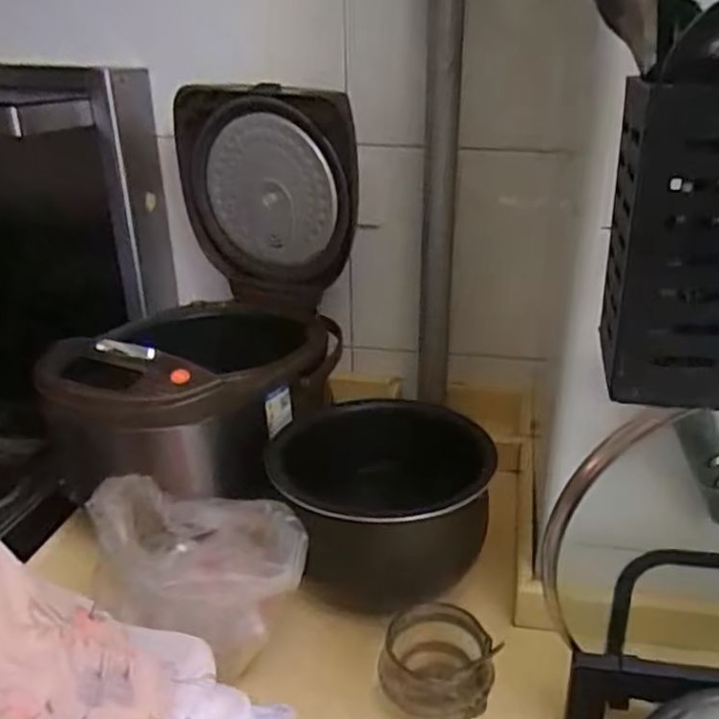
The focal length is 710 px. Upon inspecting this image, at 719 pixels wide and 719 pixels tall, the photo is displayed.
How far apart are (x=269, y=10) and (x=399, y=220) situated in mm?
575

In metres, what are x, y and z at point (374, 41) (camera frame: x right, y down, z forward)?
(0.030, -0.562, 1.297)

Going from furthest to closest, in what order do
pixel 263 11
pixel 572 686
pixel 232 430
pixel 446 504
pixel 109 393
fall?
1. pixel 263 11
2. pixel 232 430
3. pixel 109 393
4. pixel 446 504
5. pixel 572 686

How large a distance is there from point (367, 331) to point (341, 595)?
491 millimetres

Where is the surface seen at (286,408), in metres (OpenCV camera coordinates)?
(-0.082, 0.057, 0.822)

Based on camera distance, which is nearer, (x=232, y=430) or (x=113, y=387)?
(x=113, y=387)

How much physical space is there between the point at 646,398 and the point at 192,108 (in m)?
0.83

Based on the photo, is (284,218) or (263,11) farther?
(263,11)

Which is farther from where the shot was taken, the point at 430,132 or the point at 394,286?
the point at 394,286

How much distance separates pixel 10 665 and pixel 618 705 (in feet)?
1.59

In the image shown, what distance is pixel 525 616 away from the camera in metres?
0.69

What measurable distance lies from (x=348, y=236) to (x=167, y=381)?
0.34m

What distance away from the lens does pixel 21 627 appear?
0.879 feet

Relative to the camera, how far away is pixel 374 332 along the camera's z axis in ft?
3.63

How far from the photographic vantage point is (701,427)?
0.49m

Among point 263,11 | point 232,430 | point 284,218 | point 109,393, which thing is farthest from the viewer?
point 263,11

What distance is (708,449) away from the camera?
1.628 feet

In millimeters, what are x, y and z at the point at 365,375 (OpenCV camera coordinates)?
(11, 27, 1138)

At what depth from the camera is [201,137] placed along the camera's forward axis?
3.211ft

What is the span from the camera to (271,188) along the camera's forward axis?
0.96m

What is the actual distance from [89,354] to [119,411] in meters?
0.09

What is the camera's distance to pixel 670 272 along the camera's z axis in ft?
0.90

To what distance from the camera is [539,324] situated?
124.0 cm
